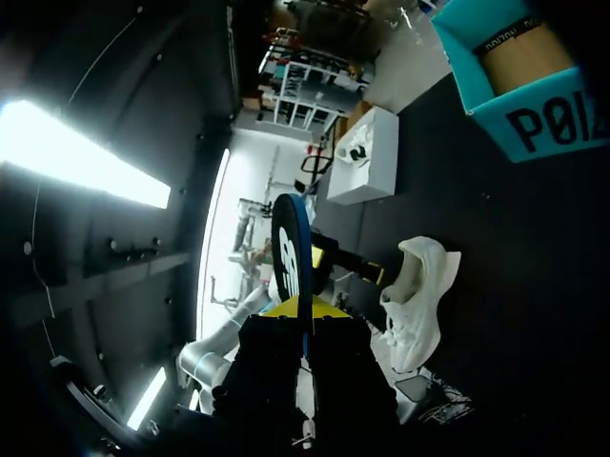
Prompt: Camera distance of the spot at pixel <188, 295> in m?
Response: Close to 4.55 m.

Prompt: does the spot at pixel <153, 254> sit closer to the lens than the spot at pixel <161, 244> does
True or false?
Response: true

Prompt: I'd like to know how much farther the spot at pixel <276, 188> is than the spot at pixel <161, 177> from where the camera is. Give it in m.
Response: Close to 1.36 m.

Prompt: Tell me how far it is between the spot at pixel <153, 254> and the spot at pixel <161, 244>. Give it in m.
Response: About 0.73 m.

